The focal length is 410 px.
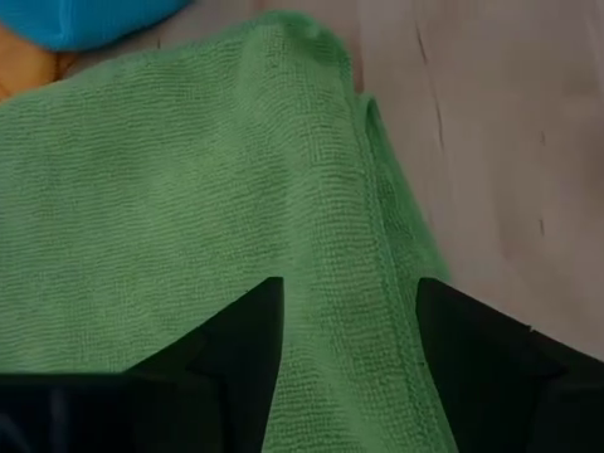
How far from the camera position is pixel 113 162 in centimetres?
18.3

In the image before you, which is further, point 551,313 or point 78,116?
point 78,116

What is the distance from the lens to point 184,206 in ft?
0.574

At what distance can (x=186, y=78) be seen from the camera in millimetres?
178

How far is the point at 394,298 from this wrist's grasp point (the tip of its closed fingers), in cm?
3.0

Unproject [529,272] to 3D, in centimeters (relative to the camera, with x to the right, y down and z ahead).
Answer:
(8.4, 1.7, 14.5)

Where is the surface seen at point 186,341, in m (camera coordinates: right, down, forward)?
(-0.019, 0.019, 0.069)

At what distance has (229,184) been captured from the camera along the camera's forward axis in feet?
0.550

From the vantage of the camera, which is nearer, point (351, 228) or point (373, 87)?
point (351, 228)

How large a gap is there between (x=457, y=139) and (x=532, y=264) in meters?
0.058

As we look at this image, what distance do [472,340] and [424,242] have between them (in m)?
0.081

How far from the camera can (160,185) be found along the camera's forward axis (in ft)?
0.587

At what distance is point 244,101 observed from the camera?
16.9cm

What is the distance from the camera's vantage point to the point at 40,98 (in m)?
0.183

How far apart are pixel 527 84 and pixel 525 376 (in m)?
0.149

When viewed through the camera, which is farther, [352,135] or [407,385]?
[352,135]

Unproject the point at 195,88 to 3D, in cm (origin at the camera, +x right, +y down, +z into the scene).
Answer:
(-4.6, -5.9, 17.8)

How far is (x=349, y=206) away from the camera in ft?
0.462

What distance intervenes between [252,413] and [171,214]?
0.388 feet

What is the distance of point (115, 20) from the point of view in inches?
7.72

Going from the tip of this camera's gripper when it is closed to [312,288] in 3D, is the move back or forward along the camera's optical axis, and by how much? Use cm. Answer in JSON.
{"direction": "forward", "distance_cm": 3.2}

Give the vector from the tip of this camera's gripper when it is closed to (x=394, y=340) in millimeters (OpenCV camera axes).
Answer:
(15, 17, 22)

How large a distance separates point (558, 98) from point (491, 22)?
0.155ft

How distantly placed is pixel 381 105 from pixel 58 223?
0.151m

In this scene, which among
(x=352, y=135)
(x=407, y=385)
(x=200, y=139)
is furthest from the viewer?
(x=200, y=139)

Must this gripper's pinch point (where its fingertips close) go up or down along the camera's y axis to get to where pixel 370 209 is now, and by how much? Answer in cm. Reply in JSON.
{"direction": "up", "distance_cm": 2.6}

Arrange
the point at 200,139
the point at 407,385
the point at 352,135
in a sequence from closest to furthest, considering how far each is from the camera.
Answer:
1. the point at 407,385
2. the point at 352,135
3. the point at 200,139
